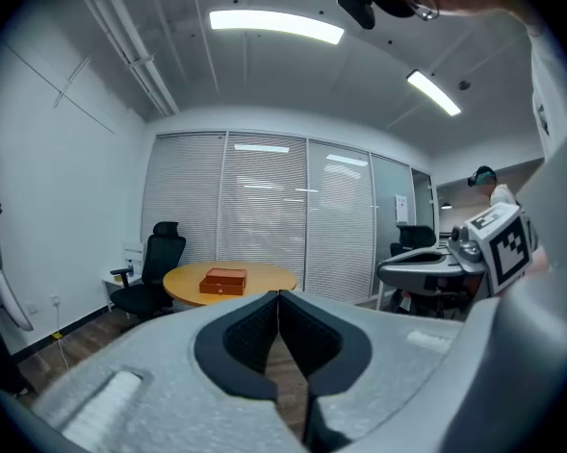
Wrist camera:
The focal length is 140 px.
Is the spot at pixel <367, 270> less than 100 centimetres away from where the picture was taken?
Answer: No
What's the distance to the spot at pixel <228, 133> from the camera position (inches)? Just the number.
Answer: 66.5
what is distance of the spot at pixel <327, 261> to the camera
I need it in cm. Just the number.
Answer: 191.9
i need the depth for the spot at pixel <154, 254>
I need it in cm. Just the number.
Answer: 130.3
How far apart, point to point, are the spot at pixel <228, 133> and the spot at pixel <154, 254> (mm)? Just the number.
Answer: 1791
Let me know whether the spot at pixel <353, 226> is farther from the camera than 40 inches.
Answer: Yes
